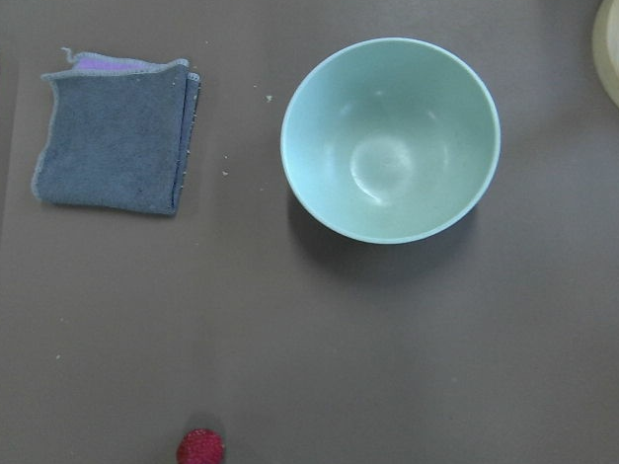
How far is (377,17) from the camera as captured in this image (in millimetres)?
361

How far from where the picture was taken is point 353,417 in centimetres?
31.5

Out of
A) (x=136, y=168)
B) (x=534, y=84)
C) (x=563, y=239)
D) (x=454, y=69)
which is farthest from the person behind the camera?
(x=136, y=168)

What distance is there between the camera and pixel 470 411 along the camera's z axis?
0.994 ft

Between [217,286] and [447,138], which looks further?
[217,286]

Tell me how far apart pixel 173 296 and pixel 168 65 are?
0.613 feet

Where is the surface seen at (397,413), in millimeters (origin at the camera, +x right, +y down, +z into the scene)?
(60, 123, 311)

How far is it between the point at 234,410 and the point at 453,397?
15.3cm

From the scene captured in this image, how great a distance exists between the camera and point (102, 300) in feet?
1.185

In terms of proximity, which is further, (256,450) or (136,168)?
(136,168)

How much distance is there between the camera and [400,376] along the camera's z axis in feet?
1.030

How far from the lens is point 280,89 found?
364mm

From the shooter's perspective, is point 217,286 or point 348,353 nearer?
point 348,353

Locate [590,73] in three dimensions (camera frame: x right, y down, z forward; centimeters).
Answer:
(20.2, -11.4, 32.6)

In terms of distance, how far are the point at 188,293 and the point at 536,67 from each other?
12.18 inches

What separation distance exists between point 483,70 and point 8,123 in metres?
0.403

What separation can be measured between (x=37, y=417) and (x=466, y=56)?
1.412ft

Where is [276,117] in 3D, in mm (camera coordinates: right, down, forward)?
(-26, -90, 361)

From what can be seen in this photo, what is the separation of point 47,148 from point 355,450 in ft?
1.110

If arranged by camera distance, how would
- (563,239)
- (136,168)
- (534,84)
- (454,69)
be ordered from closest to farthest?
(454,69) → (563,239) → (534,84) → (136,168)

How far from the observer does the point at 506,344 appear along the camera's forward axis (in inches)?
12.04

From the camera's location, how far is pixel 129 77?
1.246 feet

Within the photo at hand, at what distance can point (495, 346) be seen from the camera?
1.007 feet
